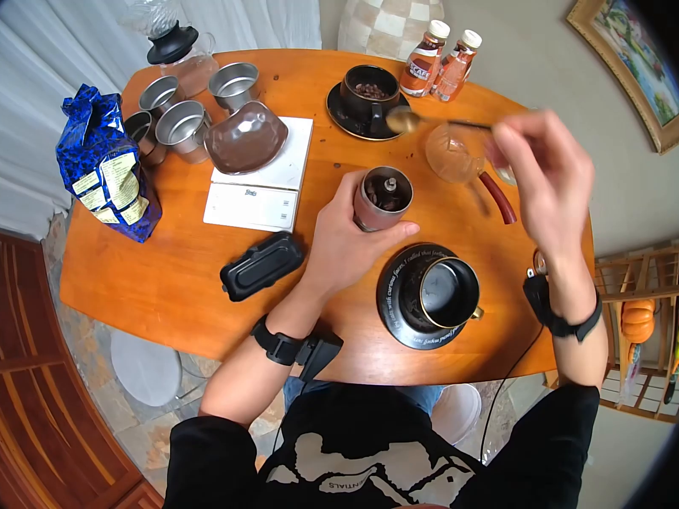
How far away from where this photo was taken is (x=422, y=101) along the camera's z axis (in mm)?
414

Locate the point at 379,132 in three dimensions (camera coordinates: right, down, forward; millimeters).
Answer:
(67, -191, 377)

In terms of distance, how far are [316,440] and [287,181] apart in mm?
362

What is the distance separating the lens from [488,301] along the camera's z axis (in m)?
0.37

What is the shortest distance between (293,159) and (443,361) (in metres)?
0.37

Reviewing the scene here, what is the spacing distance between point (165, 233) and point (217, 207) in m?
0.11

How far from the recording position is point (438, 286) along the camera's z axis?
34.4 centimetres

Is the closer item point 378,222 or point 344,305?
point 378,222

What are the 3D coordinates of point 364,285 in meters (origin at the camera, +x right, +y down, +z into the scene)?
(0.034, 0.043, 0.355)

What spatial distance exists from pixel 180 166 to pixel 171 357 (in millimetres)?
507

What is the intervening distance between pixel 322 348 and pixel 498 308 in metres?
0.29

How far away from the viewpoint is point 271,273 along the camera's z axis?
335mm

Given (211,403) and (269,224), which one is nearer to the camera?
(211,403)

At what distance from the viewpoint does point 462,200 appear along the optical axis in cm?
38.7

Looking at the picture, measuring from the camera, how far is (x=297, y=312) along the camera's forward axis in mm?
268

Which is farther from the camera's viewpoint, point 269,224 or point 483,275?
point 483,275

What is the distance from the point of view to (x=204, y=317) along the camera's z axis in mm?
327

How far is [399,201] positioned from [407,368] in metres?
0.24

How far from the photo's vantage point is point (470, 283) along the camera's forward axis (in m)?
0.32

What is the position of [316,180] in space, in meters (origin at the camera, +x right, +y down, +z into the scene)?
(-0.033, -0.109, 0.372)

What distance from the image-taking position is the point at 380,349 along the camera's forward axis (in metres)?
0.34
